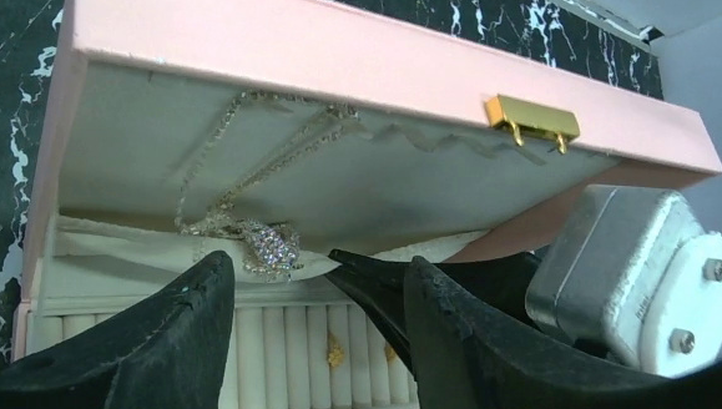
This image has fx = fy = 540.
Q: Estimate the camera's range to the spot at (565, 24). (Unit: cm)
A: 64.7 cm.
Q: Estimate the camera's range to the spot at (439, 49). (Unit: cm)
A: 14.7 cm.
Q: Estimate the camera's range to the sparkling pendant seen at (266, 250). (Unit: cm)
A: 23.4 cm.
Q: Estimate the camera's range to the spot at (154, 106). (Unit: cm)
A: 13.6 cm.
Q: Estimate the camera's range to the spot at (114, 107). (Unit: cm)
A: 13.3 cm.
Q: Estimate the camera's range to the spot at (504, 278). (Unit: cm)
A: 19.0 cm.
